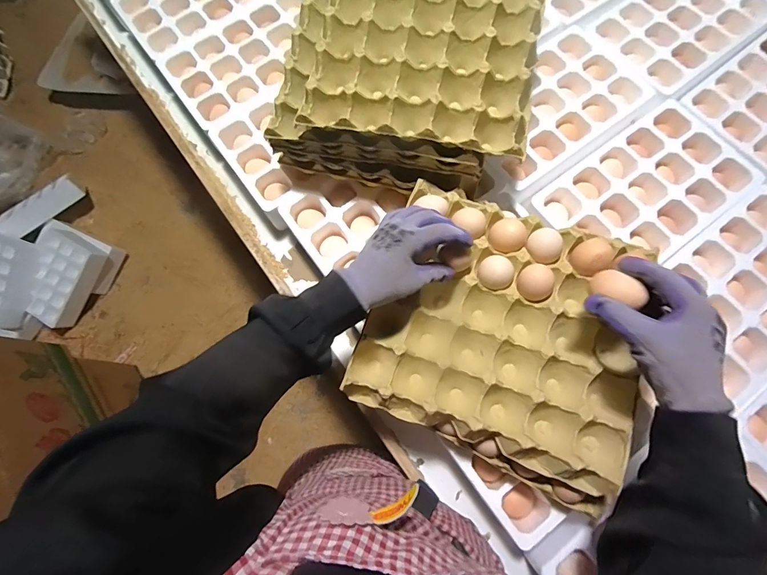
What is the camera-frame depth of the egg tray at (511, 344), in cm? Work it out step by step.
Edges: (364, 325), (636, 413)
True size parallel to the image plane ≈ 32.8 cm
Size in pixels = √((636 - 364)² + (413 - 325)²) = 286 px
Focal length ≈ 380 px
Depth = focal length · true size / size in pixels = 380 · 32.8 / 286 = 43.6 cm
